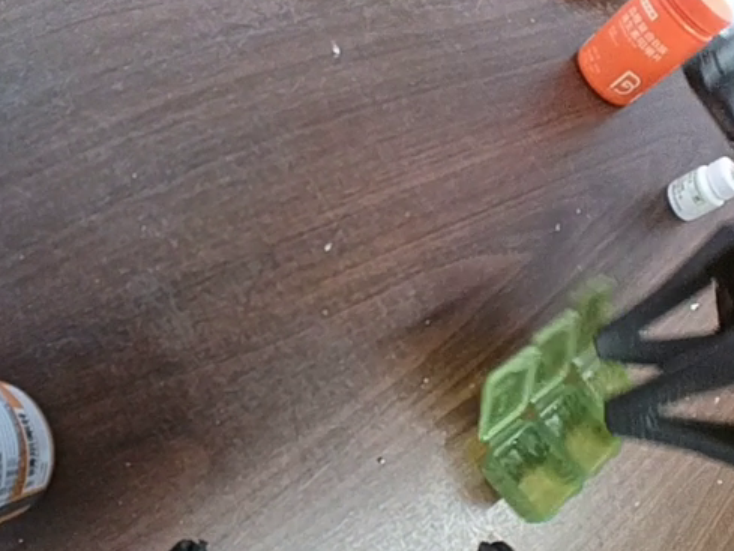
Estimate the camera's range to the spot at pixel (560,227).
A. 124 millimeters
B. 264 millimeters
B
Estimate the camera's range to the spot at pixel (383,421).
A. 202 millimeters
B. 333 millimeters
A
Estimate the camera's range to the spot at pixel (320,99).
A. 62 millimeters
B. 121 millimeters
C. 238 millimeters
C
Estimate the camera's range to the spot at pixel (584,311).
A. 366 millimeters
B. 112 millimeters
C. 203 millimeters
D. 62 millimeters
C
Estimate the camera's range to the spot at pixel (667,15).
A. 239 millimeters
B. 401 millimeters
A
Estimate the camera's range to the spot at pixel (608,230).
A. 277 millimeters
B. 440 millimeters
A
